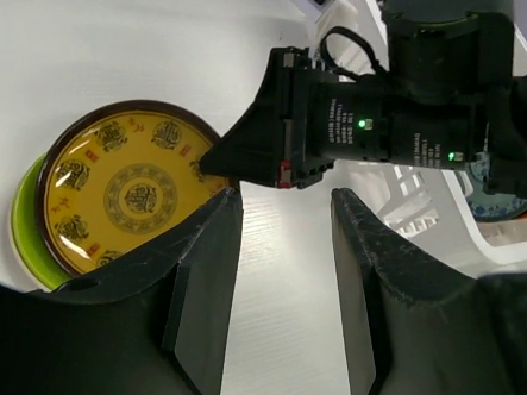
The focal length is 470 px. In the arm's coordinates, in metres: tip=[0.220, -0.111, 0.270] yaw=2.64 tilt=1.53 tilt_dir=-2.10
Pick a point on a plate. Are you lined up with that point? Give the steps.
Plate: pixel (121, 179)
Spot straight below the gripper: (117, 354)
Error right in the picture ≈ -0.032 m
Error up in the picture ≈ 0.115 m
Picture right, in the arm's axes = (cos(yaw), sin(yaw)) = (cos(2.64), sin(2.64)) = (-0.877, 0.481)
Picture up, in the arm's axes = (-sin(yaw), cos(yaw)) = (-0.481, -0.877)
Move = error right × picture right + error up × picture up = -0.032 × (-0.877, 0.481) + 0.115 × (-0.481, -0.877) = (-0.027, -0.116) m
Target = tip + move = (0.220, -0.111) + (-0.027, -0.116) = (0.193, -0.227) m
Length of the move = √((-0.027)² + (-0.116)²) = 0.119 m
Lined up (within 0.02 m)? 0.119 ≥ 0.02, so no
